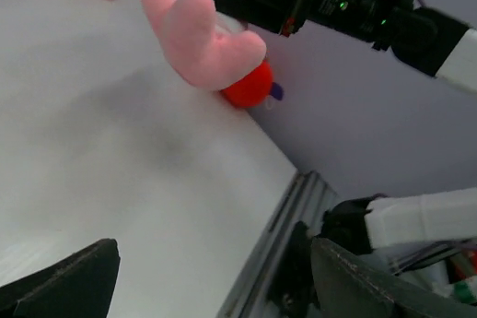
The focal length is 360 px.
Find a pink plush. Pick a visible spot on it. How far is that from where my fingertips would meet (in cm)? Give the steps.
Where the fingertips would meet: at (214, 244), depth ≈ 14.9 cm
Pink plush: at (212, 57), depth ≈ 32.5 cm
Forward = object depth - fingertip depth = 32.5 - 14.9 = 17.6 cm
Right of the fingertips ≈ -0.9 cm
Down from the fingertips ≈ -15.0 cm
Total distance = sqrt(forward^2 + right^2 + down^2) = sqrt(17.6^2 + (-0.9)^2 + (-15.0)^2) = 23.1 cm
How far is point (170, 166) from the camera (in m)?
0.51
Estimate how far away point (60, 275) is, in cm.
10.1
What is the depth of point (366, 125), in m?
0.73
